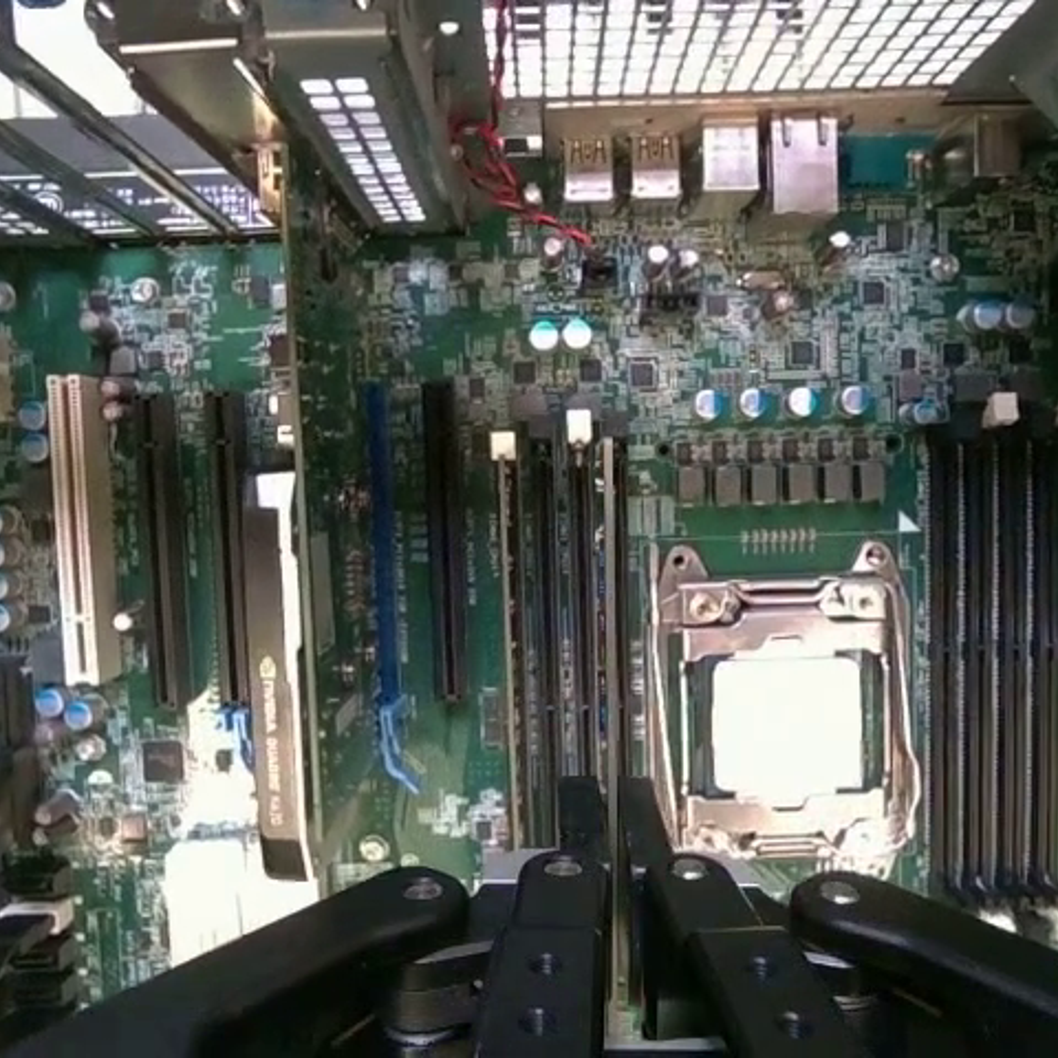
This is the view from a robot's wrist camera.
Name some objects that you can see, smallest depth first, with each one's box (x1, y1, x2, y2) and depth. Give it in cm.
- red cable: [452, 0, 591, 247]; 22.2 cm
- white expansion slot: [46, 375, 123, 685]; 23.5 cm
- black memory slot: [205, 392, 253, 703]; 24.1 cm
- black memory slot: [132, 395, 194, 710]; 24.2 cm
- black memory slot: [527, 436, 564, 844]; 24.2 cm
- black memory slot: [566, 445, 602, 776]; 24.3 cm
- black memory slot: [421, 379, 467, 703]; 24.7 cm
- black memory slot: [928, 434, 961, 895]; 24.7 cm
- black memory slot: [996, 436, 1032, 899]; 24.8 cm
- black memory slot: [600, 439, 630, 782]; 24.9 cm
- black memory slot: [963, 441, 996, 899]; 25.1 cm
- black expansion slot: [496, 450, 553, 846]; 25.1 cm

